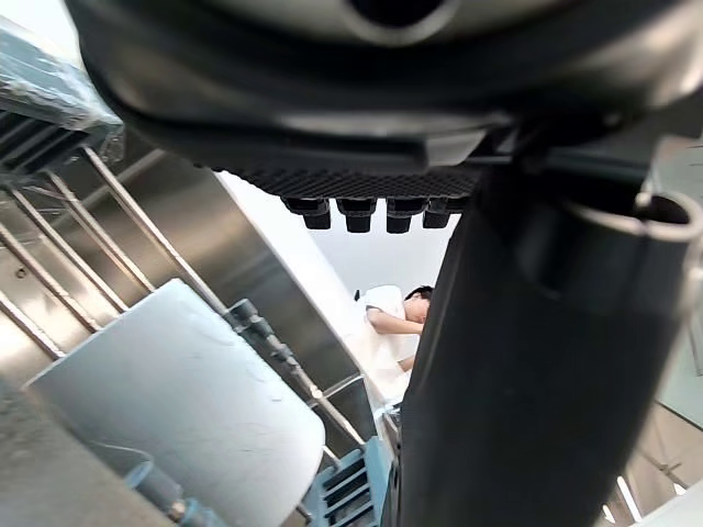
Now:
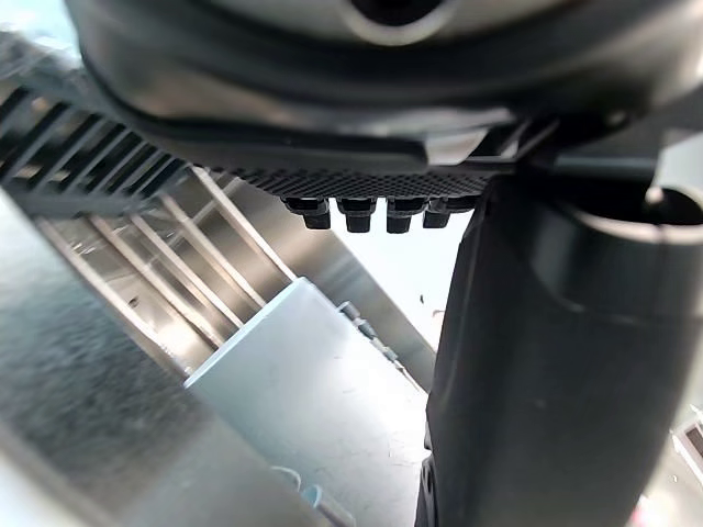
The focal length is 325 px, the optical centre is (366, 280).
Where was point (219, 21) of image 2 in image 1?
on the gripper
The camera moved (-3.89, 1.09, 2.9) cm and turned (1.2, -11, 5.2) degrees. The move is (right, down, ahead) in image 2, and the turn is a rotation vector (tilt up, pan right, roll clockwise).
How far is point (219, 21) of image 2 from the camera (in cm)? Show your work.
In image 1: it moves with the camera, so can't triangulate
Depth by eye: about 3.6 cm
